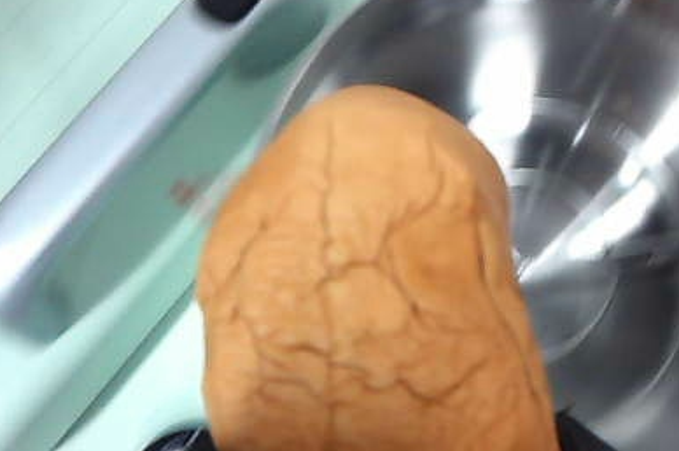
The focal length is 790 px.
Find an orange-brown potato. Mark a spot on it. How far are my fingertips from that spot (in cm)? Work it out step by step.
Where the fingertips would meet: at (400, 442), depth ~ 12.3 cm
Orange-brown potato: at (382, 420), depth ~ 9.9 cm
Forward = object depth - fingertip depth = 9.9 - 12.3 = -2.4 cm
Right of the fingertips ~ -0.2 cm
Down from the fingertips ~ -0.8 cm
Total distance = sqrt(forward**2 + right**2 + down**2) = sqrt((-2.4)**2 + (-0.2)**2 + (-0.8)**2) = 2.5 cm
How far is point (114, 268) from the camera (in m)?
0.250
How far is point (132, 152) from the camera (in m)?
0.224
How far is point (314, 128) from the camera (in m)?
0.113
